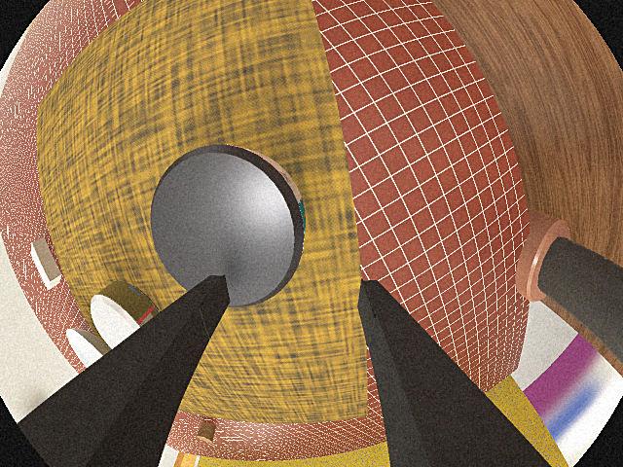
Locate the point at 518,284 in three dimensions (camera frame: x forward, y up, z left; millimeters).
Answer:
(141, -50, -203)

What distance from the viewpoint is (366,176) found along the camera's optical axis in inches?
4.78

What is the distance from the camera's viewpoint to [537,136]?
0.519 feet

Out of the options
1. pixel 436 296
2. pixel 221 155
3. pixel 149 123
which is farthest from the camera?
pixel 436 296

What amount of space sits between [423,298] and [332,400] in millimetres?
150

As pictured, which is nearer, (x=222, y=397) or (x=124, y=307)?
(x=124, y=307)

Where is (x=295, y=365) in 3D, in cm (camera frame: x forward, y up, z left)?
(16.6, -11.5, 1.4)

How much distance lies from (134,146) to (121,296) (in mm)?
117

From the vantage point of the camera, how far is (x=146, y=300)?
141mm

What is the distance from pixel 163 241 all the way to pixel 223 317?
83 mm

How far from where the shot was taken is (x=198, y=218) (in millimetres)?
92

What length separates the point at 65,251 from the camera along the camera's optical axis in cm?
13.8

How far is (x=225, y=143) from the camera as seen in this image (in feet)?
0.375

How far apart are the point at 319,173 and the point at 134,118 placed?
14.2 centimetres

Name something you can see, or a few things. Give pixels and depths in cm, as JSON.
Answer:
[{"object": "cylinder", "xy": [206, 431], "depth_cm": 20.7}, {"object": "can", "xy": [229, 222], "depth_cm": 9.3}]

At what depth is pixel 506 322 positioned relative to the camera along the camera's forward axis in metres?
0.162

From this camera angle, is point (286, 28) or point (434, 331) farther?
point (434, 331)

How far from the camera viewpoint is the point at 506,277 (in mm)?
144
